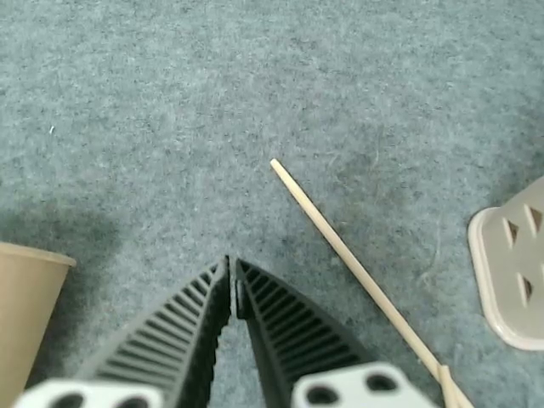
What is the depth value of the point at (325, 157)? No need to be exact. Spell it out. Eight inches.
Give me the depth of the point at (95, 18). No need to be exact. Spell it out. Nine inches.
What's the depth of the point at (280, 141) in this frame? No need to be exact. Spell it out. Eight inches.
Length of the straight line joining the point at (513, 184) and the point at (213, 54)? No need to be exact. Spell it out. Seven inches.
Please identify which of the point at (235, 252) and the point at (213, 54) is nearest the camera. The point at (235, 252).
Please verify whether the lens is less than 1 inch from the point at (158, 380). No.
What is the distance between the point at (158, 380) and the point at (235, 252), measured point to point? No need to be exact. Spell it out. Four inches.
